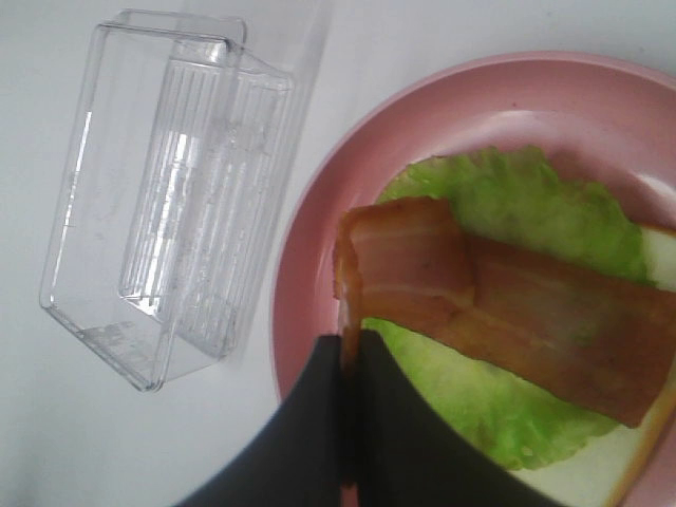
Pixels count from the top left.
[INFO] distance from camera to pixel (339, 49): 279 mm
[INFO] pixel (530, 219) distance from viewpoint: 186 mm
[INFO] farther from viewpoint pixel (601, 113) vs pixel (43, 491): pixel (43, 491)
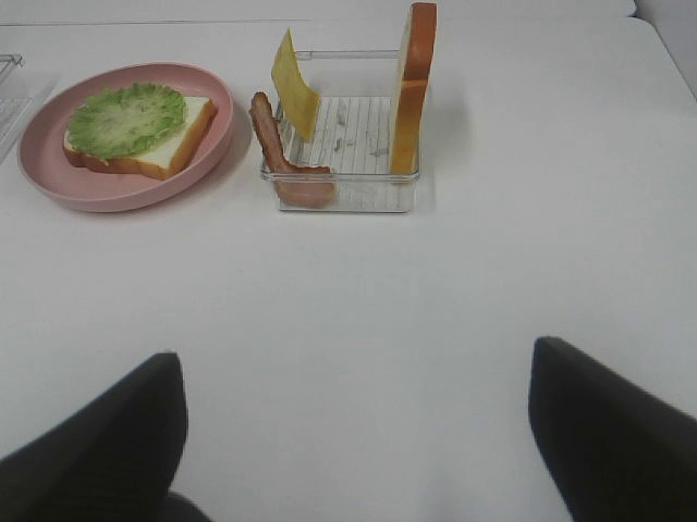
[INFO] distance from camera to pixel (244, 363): 390 mm
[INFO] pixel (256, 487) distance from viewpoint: 335 mm
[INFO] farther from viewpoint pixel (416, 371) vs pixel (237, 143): pixel (237, 143)
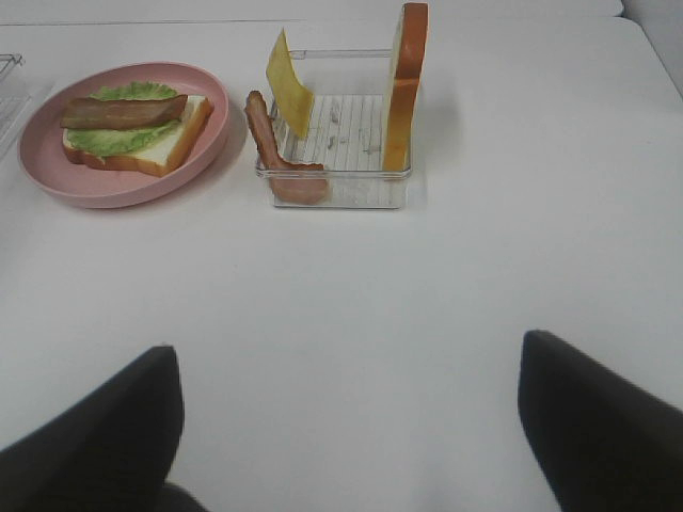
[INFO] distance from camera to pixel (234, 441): 351 mm
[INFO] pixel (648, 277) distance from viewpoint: 413 mm
